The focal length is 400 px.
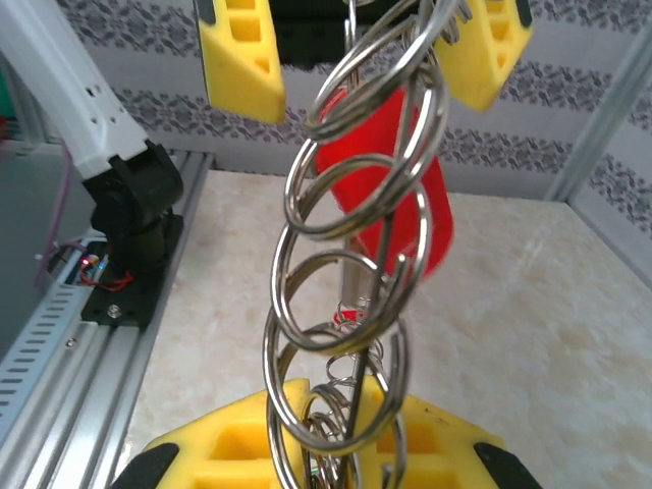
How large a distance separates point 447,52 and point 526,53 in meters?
0.619

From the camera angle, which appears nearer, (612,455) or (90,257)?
(612,455)

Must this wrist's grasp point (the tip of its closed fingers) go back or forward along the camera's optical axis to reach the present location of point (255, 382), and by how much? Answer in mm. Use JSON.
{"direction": "forward", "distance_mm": 305}

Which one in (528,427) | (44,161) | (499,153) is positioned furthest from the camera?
(499,153)

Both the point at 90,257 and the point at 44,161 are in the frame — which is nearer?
the point at 90,257

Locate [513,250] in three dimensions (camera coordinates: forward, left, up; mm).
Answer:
(648, -305, -2)

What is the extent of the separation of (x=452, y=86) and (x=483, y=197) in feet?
2.108

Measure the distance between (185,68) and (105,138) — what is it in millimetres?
337

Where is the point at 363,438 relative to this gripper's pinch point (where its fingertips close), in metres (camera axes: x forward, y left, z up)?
(-0.026, -0.006, 0.003)

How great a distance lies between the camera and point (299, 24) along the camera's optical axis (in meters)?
0.197

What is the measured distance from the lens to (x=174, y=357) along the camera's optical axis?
40.6 centimetres

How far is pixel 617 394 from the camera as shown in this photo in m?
0.450

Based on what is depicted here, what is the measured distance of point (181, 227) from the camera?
0.563 meters

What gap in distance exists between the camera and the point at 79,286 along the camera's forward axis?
1.504 feet

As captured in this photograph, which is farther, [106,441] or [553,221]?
[553,221]

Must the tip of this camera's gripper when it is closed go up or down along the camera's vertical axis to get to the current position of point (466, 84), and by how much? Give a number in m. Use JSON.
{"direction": "up", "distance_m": 0.108}

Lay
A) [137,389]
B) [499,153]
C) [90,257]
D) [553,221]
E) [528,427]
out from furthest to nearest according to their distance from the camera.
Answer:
[499,153], [553,221], [90,257], [528,427], [137,389]

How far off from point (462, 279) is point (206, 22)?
1.662 feet

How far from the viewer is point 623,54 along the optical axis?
690 mm

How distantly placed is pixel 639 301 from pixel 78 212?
831mm

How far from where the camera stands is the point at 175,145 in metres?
0.739

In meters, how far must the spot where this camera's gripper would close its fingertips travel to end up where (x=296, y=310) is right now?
0.390

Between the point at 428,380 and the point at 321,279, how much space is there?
0.182 meters

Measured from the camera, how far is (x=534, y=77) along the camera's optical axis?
0.707m

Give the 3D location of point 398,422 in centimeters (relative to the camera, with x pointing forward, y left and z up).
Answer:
(7.1, -1.3, -3.1)

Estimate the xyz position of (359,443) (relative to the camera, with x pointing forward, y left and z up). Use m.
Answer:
(0.068, -0.006, -0.033)

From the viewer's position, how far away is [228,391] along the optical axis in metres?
0.386
